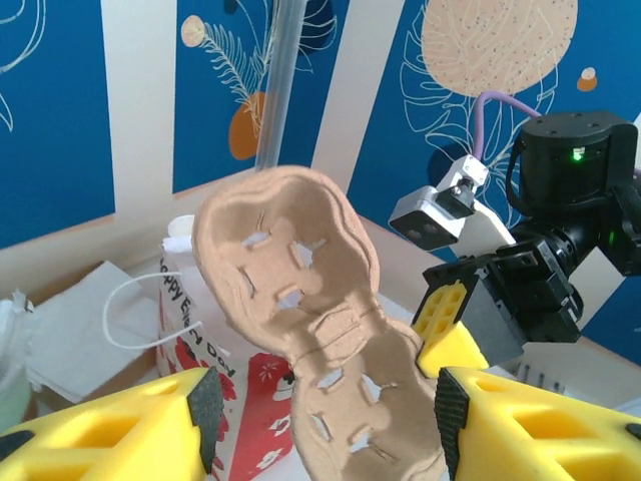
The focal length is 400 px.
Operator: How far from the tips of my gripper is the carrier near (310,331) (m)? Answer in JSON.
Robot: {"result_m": 0.13}
